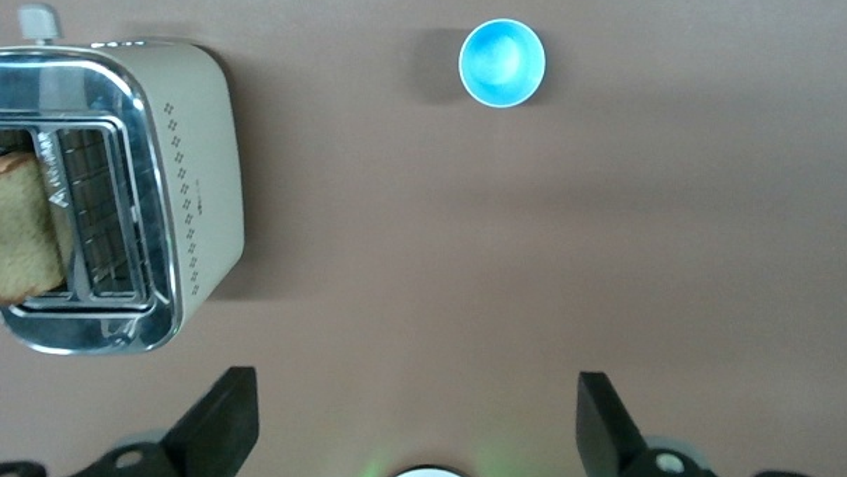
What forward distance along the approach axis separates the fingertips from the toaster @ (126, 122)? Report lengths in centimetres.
Approx. 24.1 cm

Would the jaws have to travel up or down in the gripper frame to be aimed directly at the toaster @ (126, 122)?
Up

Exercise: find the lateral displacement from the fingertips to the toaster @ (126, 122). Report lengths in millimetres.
Left 230 mm

